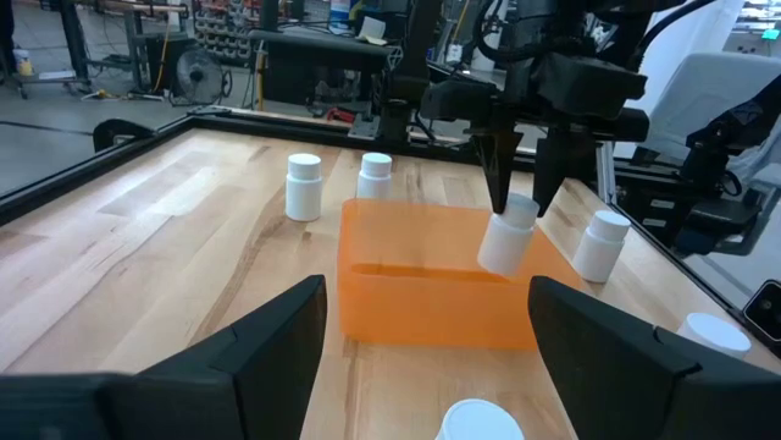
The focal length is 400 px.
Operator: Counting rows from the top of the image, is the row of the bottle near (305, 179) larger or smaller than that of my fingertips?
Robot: smaller
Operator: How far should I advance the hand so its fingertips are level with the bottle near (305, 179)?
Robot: 32.3 centimeters
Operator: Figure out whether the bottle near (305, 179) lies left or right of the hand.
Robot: left
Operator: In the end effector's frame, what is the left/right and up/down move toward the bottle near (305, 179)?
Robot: 10.7 centimeters to the left, then 4.6 centimeters down
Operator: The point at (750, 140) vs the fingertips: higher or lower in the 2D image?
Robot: higher
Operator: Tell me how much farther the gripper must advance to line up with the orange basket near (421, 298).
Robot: 15.0 centimeters
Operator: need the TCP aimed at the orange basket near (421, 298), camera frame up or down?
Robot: down
